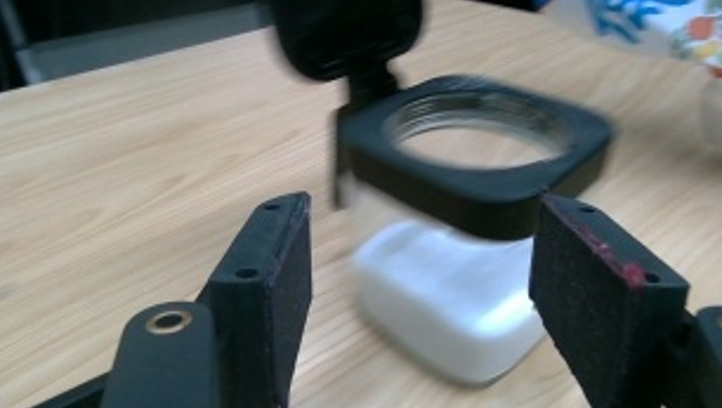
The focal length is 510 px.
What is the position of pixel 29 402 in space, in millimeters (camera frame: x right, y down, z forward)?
(-116, 69, 181)

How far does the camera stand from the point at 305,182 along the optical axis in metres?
0.295

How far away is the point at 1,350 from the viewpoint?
0.201 meters

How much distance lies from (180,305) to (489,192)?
0.279ft

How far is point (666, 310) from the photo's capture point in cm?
6.9

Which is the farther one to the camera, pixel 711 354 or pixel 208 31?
pixel 208 31

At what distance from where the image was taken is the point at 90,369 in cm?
19.2

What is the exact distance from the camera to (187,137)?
1.138ft

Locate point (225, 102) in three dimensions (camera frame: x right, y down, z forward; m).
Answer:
(-0.104, -0.078, 0.395)

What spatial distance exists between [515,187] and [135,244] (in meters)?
0.194

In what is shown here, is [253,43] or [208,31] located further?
[208,31]

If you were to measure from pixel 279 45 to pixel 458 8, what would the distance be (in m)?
0.504

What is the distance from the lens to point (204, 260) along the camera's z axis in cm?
24.1

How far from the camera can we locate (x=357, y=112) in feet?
0.589

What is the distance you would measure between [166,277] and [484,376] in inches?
5.72

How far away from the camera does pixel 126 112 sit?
387mm

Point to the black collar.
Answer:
(475,154)

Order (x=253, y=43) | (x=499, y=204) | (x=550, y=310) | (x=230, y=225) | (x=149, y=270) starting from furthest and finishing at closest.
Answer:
(x=253, y=43) > (x=230, y=225) > (x=149, y=270) > (x=499, y=204) > (x=550, y=310)
